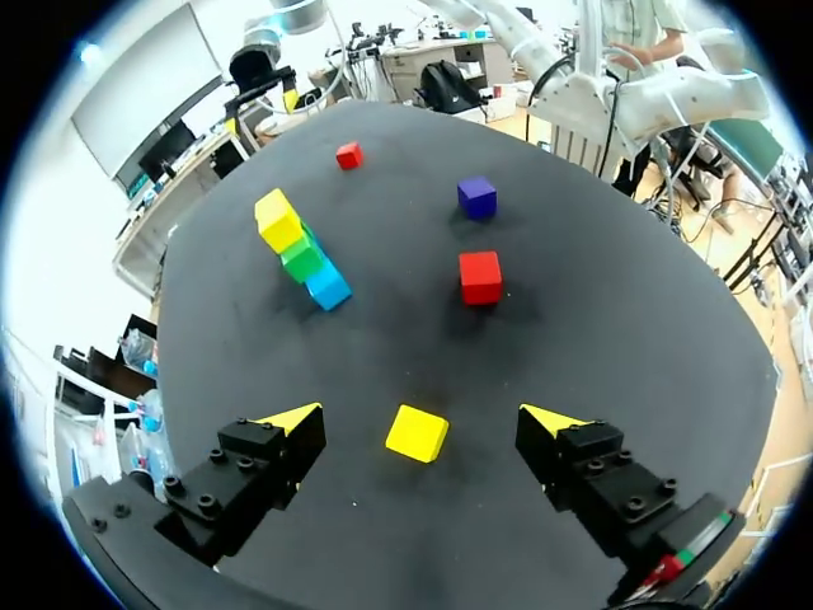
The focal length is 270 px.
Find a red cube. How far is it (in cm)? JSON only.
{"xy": [480, 278], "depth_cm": 19.6}
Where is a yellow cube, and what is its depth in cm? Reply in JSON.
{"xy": [416, 437], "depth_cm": 15.4}
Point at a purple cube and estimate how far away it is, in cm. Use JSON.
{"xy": [475, 191], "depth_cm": 24.1}
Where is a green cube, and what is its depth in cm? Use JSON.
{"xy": [302, 261], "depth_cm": 21.4}
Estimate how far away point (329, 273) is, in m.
0.229
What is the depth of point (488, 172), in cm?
29.8
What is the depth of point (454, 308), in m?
0.222
